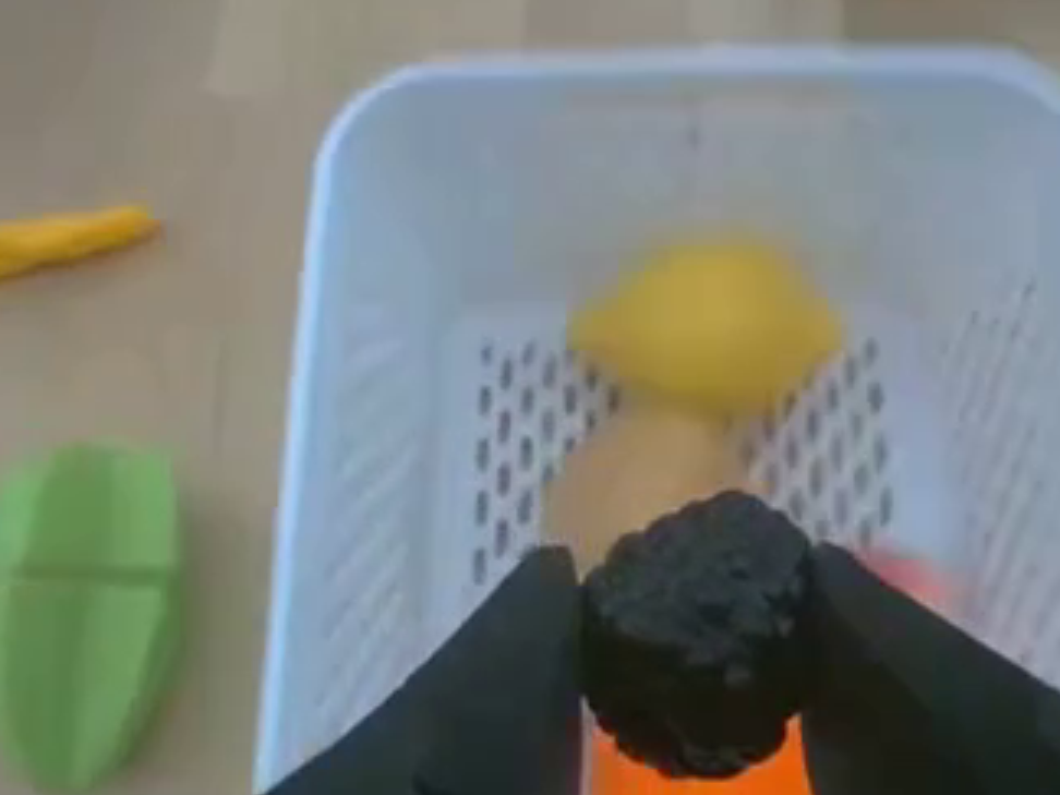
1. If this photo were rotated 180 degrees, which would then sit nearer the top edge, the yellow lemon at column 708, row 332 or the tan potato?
the tan potato
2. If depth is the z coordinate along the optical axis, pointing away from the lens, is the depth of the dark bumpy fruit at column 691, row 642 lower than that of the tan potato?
yes
